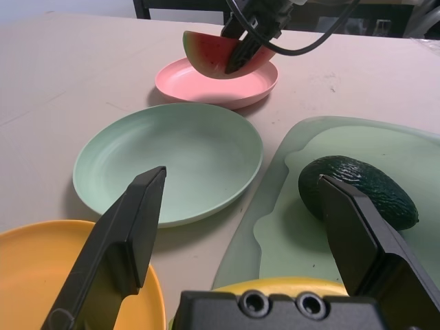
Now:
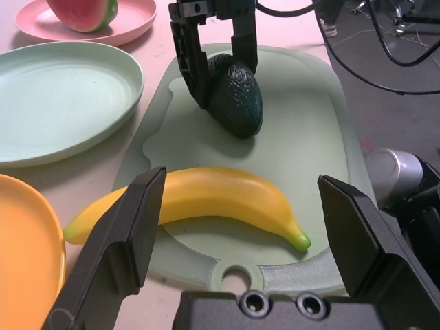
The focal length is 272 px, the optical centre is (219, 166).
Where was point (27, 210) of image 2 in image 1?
hidden
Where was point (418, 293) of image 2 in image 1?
on the gripper
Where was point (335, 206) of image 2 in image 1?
on the gripper
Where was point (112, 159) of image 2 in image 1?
[220, 235]
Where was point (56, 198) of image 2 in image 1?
[162, 267]
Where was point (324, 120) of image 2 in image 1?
out of view
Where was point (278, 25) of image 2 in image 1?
[411, 102]
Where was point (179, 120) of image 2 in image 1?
[294, 203]
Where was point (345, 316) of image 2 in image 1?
on the gripper
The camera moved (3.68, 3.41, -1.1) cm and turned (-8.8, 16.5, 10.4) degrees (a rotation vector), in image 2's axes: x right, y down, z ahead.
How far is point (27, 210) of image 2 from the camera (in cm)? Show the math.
Match in image 1: hidden, so can't triangulate
Depth ≈ 18.7 cm
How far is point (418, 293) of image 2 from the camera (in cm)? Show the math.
Match in image 1: it moves with the camera, so can't triangulate
Depth ≈ 6.9 cm
